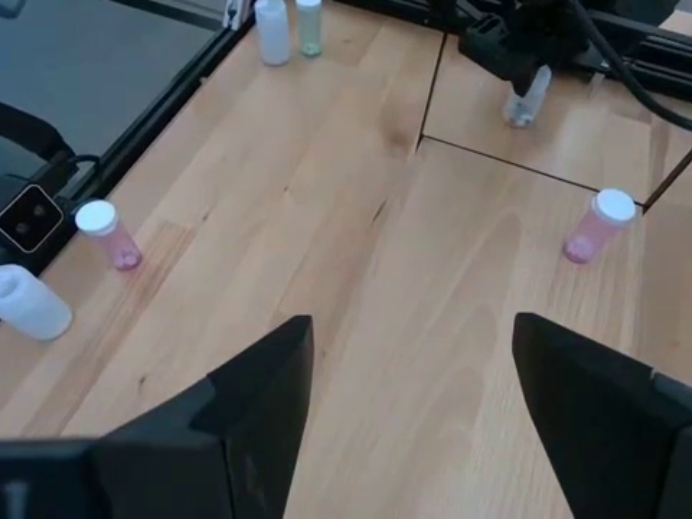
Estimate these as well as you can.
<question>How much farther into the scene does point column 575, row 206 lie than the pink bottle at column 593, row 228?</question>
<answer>2.6 inches</answer>
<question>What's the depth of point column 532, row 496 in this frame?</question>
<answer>10.4 inches</answer>
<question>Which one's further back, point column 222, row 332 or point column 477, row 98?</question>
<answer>point column 477, row 98</answer>
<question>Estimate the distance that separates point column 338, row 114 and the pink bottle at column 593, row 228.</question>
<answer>11.2 inches</answer>
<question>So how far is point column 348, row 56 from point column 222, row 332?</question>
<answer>13.9 inches</answer>
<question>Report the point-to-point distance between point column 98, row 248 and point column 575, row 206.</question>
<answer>15.8 inches</answer>
